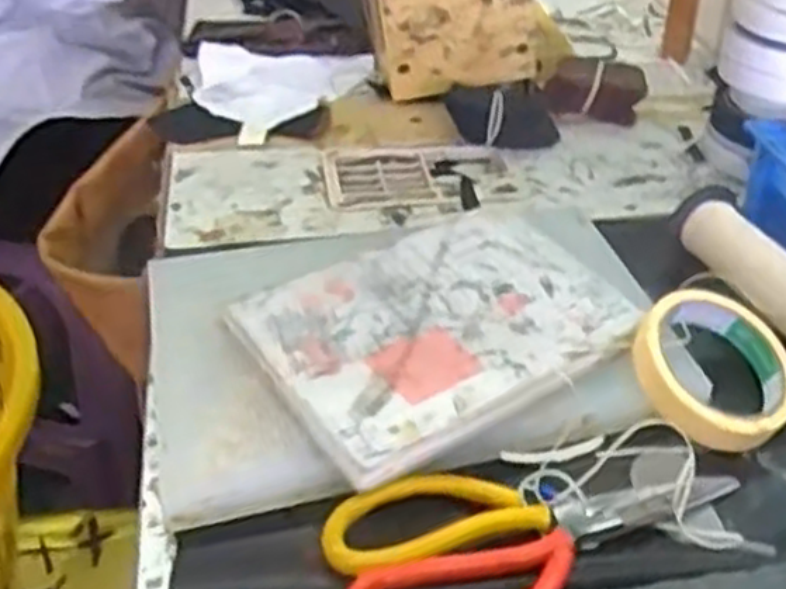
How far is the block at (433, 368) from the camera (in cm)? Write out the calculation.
Endpoints: (295, 416), (596, 266)
True size ≈ 19.5 cm
Size in pixels = sqrt((596 - 295)^2 + (416 - 266)^2) = 336 px
Focal length ≈ 950 px
Distance from the camera = focal length * true size / size in pixels = 950 * 19.5 / 336 = 55.1 cm
